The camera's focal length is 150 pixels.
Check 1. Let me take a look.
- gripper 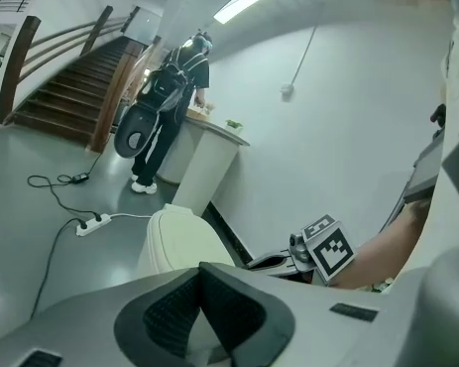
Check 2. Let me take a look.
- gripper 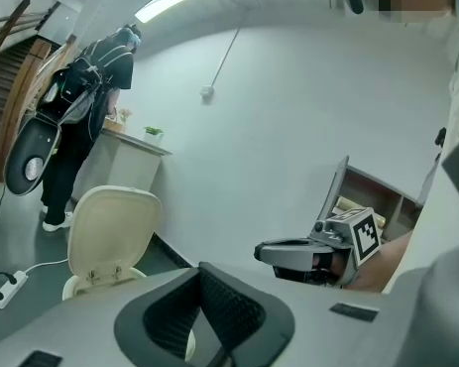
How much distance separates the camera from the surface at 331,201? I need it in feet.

around 2.1 feet

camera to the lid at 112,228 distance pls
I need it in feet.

around 0.8 feet

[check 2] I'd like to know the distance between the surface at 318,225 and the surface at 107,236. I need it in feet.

around 1.4 feet

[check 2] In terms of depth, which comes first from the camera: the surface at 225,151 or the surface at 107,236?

the surface at 107,236

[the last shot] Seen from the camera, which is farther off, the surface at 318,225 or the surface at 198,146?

the surface at 198,146

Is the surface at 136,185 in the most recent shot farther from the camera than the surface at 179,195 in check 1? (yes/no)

no

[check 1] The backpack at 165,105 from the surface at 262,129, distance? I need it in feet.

around 2.8 feet

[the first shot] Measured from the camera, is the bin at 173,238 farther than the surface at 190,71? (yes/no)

no

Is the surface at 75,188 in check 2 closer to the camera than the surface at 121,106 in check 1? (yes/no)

yes

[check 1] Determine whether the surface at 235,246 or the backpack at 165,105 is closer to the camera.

the backpack at 165,105

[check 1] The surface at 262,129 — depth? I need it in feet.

around 4.4 feet

